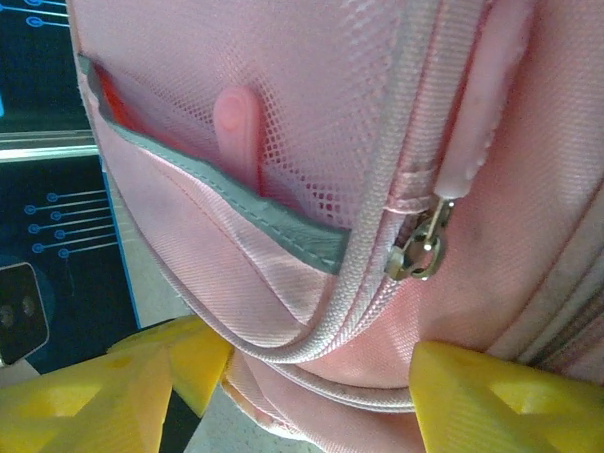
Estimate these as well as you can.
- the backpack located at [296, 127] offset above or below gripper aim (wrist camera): up by 5 cm
